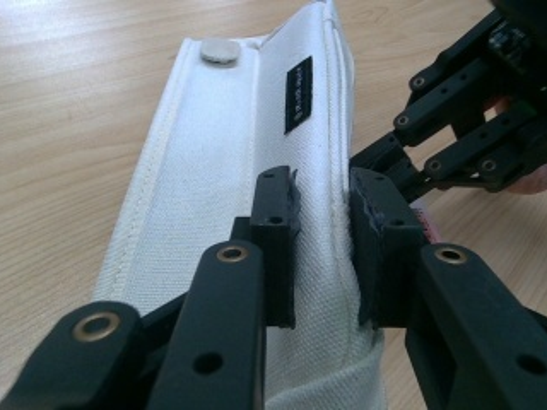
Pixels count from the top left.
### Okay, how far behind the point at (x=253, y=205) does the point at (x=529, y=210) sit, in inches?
~6.2 inches

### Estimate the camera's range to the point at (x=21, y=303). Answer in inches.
~6.4 inches

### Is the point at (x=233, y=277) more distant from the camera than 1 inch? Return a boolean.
True

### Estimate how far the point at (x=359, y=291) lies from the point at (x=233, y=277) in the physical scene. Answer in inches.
~1.6 inches

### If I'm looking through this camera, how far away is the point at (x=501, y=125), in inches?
~6.0 inches

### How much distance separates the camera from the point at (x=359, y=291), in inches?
~3.7 inches

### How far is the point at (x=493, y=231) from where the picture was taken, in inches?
~9.2 inches

